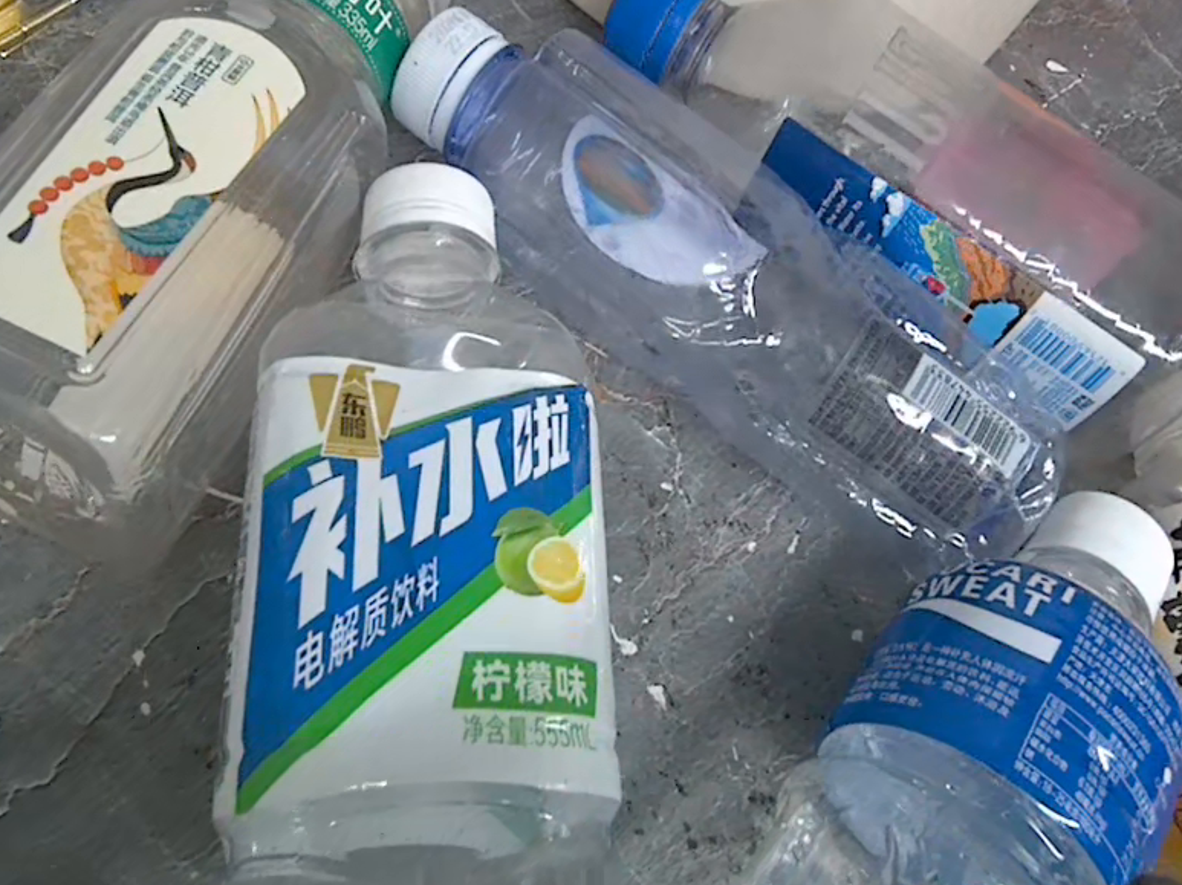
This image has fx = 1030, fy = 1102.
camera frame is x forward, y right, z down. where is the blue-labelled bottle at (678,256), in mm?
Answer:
(232, 10, -24)
